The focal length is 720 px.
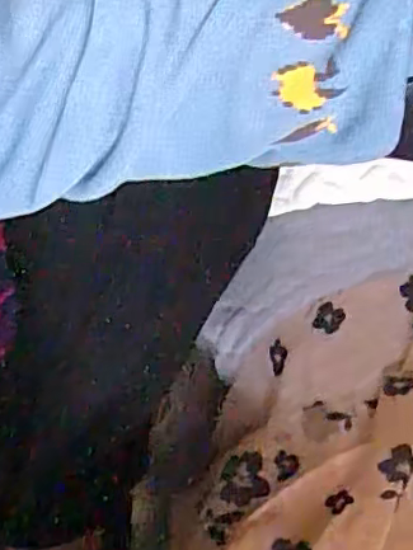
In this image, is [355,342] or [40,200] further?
[355,342]

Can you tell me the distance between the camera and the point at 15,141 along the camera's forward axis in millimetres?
251

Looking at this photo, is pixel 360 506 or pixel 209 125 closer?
pixel 209 125

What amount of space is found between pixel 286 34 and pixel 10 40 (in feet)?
0.296

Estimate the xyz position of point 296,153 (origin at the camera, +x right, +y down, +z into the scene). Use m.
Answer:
(0.035, -0.047, 0.275)

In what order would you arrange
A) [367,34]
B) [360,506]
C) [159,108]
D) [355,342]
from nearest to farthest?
[367,34] → [159,108] → [360,506] → [355,342]

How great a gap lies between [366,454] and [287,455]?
5.0 centimetres

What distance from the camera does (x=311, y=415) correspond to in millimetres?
470

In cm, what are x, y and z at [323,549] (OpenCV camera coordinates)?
(6.4, 14.9, 42.2)

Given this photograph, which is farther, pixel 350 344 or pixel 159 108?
pixel 350 344

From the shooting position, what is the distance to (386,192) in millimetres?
520

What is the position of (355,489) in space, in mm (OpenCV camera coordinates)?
(85, 121, 434)

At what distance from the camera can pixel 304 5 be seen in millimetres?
226

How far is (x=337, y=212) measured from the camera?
1.705 ft

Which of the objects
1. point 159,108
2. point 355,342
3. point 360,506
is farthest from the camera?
point 355,342

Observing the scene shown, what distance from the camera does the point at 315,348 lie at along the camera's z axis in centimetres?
48.9

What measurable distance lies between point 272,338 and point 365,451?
0.099m

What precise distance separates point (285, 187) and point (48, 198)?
28.7 cm

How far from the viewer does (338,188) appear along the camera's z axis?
1.712 ft

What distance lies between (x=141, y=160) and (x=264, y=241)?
0.270 meters

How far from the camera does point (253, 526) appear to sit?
45.7 cm

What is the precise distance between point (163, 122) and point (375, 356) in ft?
0.886

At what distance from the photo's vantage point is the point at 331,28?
0.233 metres
